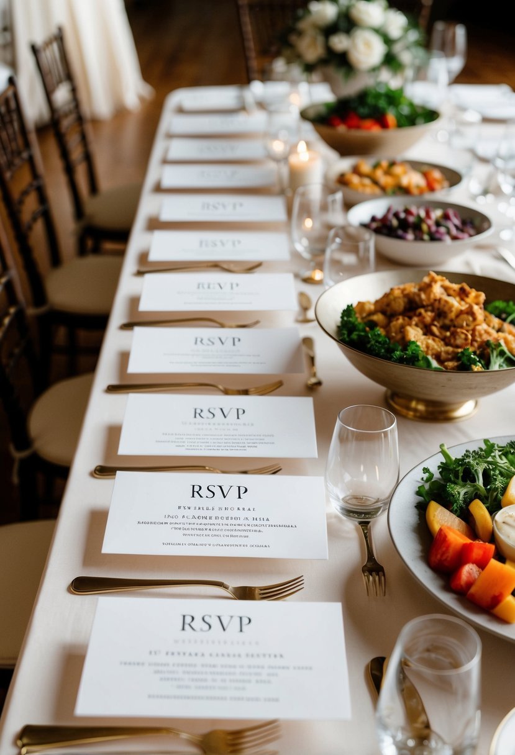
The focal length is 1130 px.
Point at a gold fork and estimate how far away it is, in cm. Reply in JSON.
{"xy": [149, 583], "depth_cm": 102.1}
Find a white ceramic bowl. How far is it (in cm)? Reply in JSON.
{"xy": [420, 248], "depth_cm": 148.8}
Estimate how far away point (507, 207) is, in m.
1.747
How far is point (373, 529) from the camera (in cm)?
109.5
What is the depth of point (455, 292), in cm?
126.5
